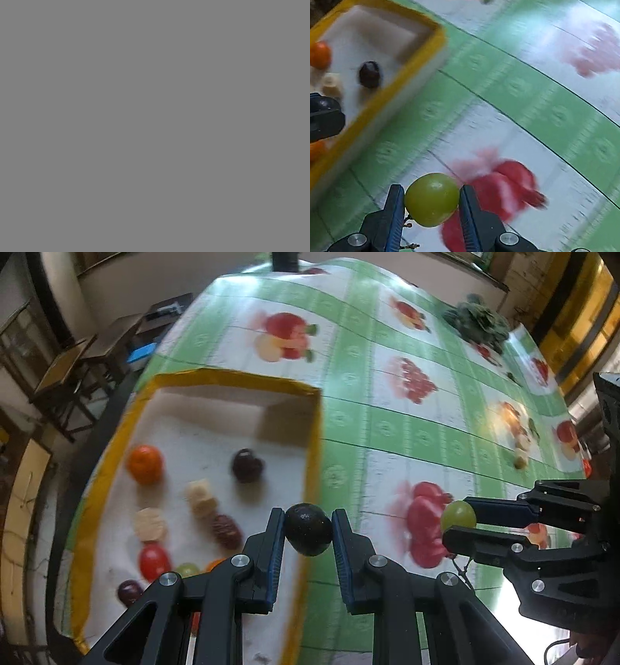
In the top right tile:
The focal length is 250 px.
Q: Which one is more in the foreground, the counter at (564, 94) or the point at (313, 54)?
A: The counter at (564, 94).
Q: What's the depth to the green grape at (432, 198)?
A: 111 millimeters.
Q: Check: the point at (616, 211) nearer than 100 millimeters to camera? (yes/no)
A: No.
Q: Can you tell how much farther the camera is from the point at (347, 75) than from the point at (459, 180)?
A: 70 millimeters.
